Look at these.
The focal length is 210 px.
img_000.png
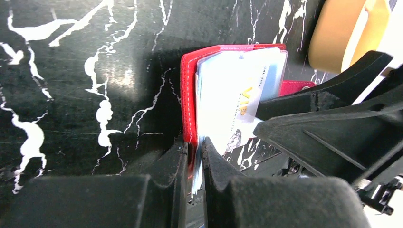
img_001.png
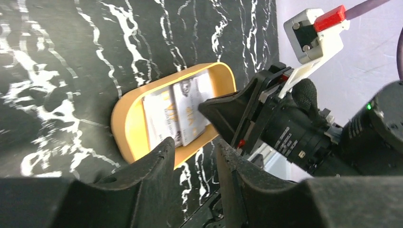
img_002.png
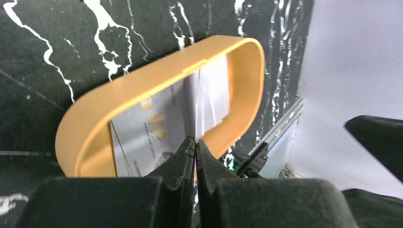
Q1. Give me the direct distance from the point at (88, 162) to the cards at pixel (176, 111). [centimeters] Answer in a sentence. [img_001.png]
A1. The real-world distance between the point at (88, 162) and the cards at pixel (176, 111) is approximately 11.7 centimeters.

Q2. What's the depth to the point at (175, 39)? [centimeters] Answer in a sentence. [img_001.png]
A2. The point at (175, 39) lies at roughly 28.1 centimeters from the camera.

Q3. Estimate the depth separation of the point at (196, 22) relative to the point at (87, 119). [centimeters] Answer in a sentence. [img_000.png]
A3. The point at (196, 22) is farther from the camera than the point at (87, 119) by 2.3 centimeters.

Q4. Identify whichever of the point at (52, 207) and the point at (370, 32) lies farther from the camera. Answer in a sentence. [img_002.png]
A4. Comparing the point at (370, 32) and the point at (52, 207), the more distant object is the point at (370, 32).

